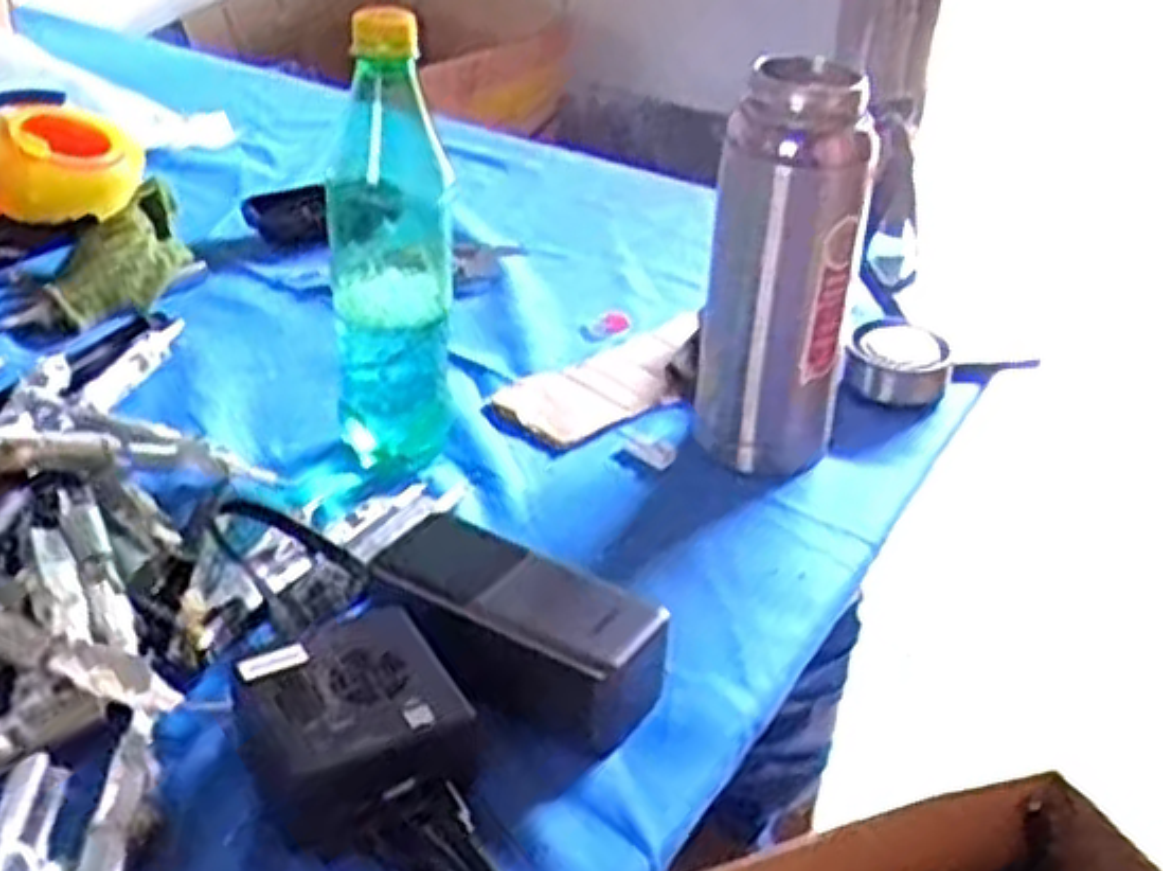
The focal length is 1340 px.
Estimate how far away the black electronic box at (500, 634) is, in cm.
59.6
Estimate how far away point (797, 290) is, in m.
0.706
